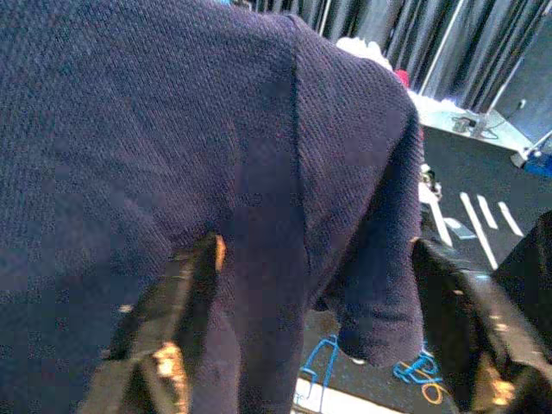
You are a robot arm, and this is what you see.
the surface at (45,246) camera distance = 9.6 centimeters
the surface at (447,374) distance from lens = 7.9 centimeters
which farther the surface at (274,285) or the surface at (75,266) = the surface at (274,285)
lens-to-surface at (378,101) distance = 10.5 centimeters
distance between the surface at (447,374) and the surface at (378,101) = 7.5 centimeters
viewer distance to the surface at (220,107) = 9.6 centimeters
